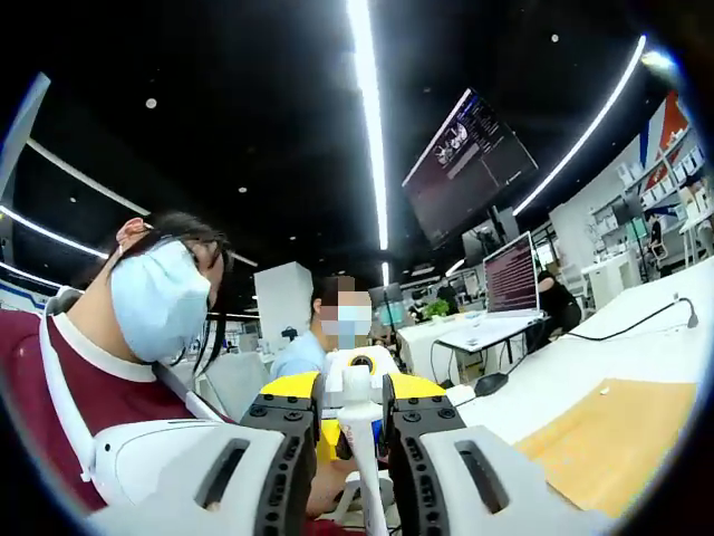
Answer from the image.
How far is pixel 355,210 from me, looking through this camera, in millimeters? 3570 mm
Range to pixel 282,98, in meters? 1.614 m
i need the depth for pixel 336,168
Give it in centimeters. 263.3 cm
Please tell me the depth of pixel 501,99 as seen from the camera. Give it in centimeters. 175.4 cm
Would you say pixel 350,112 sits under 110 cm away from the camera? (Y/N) N
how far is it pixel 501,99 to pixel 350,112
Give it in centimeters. 175.3 cm
